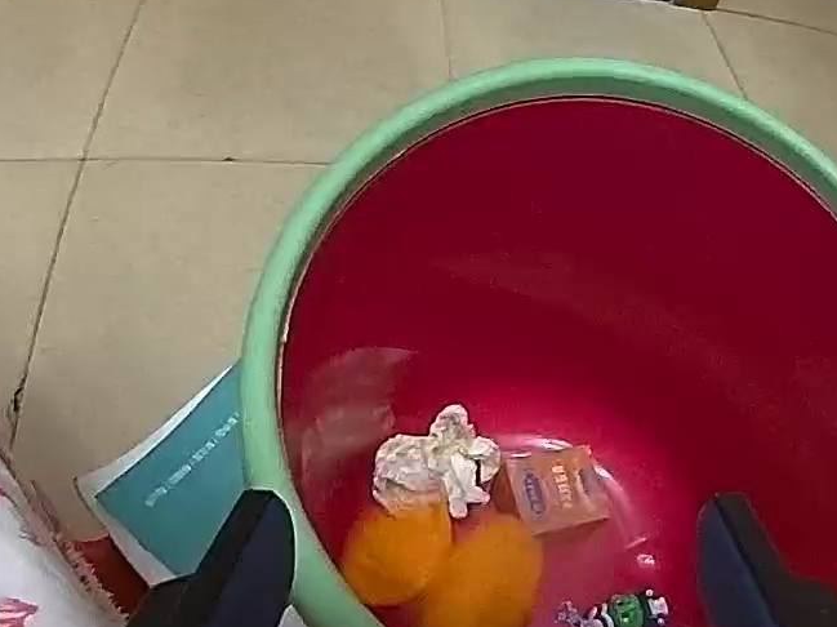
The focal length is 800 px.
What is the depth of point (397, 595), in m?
0.390
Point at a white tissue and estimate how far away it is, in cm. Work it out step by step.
Position in the image: (449, 463)
Edges: (380, 502), (492, 441)
Apparent size = sqrt((492 - 380)**2 + (502 - 441)**2) = 128 px
Real size ~ 7.0 cm
Distance = focal length * real size / apparent size = 800 * 7.0 / 128 = 43.8 cm
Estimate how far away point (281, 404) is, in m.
0.214
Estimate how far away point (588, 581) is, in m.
0.426
